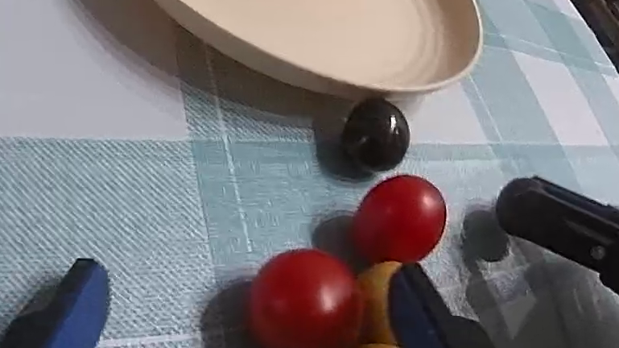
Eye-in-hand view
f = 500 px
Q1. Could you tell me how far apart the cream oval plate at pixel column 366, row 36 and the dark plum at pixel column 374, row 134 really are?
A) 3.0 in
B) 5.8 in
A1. A) 3.0 in

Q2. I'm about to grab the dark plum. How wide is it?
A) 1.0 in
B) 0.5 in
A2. A) 1.0 in

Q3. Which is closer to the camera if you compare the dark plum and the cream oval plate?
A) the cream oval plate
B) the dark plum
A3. B) the dark plum

